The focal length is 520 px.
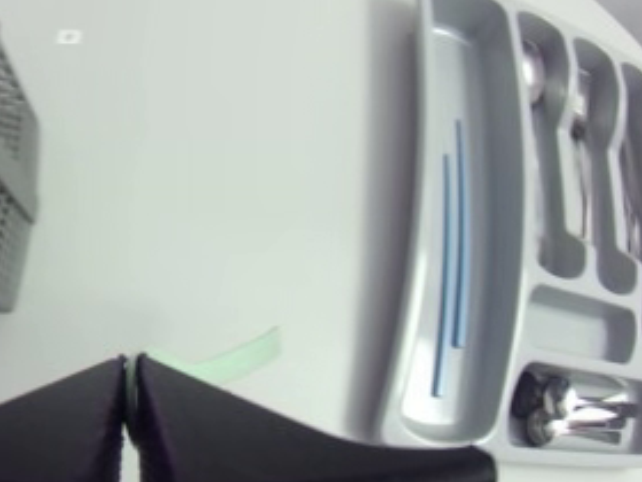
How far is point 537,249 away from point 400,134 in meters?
0.146

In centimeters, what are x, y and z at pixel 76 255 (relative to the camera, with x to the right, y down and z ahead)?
(-15.8, 1.0, 31.2)

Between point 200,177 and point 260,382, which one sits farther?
point 200,177

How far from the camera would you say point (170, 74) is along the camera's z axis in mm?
368

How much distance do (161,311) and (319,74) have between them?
0.218m

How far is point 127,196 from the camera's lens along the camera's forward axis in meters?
0.333

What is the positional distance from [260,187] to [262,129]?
0.045 m

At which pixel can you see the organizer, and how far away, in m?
(420, 391), 0.346 m

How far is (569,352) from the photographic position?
0.377 meters

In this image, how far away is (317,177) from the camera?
1.218ft

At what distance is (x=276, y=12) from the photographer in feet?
1.342

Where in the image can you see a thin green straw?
[235, 356]

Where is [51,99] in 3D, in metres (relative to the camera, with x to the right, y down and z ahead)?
(-0.194, -0.107, 0.338)

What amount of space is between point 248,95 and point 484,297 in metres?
0.229

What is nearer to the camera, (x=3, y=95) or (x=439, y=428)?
(x=3, y=95)

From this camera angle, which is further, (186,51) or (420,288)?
(186,51)

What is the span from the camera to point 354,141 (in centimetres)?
38.8

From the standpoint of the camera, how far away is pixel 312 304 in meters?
0.345

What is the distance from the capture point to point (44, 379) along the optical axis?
0.937 feet
